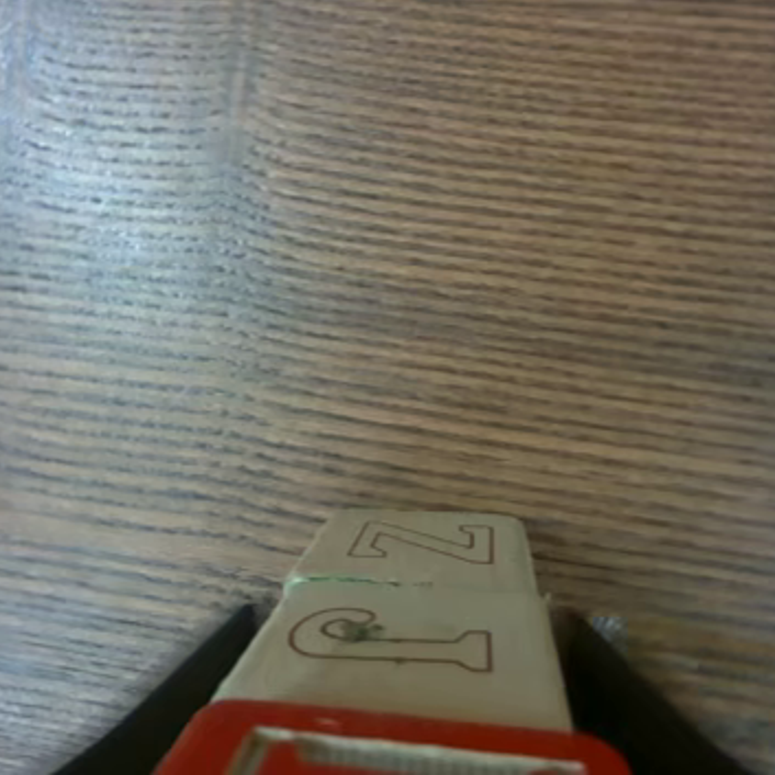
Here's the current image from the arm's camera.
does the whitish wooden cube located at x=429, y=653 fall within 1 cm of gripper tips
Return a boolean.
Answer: False
